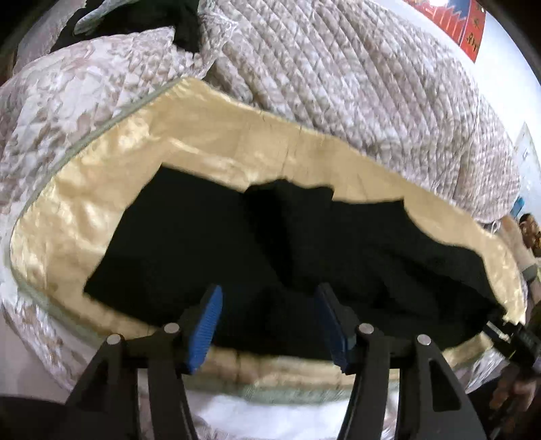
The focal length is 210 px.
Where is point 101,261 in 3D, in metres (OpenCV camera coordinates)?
(-0.124, 0.022, 0.119)

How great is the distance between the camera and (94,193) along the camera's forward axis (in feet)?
0.482

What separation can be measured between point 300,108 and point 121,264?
1.538 feet

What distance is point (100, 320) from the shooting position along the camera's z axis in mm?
94

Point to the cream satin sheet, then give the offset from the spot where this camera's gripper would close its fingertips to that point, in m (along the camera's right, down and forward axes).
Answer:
(101, 189), offset (-0.163, -0.077, 0.023)

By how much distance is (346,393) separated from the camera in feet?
0.362

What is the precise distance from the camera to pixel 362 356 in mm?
61

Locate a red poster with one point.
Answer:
(466, 26)

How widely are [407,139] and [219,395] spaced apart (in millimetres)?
613

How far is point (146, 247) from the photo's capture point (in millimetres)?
140

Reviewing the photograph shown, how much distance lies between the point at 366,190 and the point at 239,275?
27.5 centimetres

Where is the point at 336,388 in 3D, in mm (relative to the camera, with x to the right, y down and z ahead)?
(50, 111, 112)

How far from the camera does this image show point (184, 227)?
162mm

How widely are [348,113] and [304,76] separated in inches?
5.41

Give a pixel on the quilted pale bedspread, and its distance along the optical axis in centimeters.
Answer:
(355, 84), 37.9 centimeters

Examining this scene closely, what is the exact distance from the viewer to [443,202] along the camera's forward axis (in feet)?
1.464

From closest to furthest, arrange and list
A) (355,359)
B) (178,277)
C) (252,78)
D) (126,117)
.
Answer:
1. (355,359)
2. (178,277)
3. (126,117)
4. (252,78)

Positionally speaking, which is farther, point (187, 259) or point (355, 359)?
point (187, 259)

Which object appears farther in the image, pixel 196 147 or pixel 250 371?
pixel 196 147

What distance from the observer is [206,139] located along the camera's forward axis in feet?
0.859
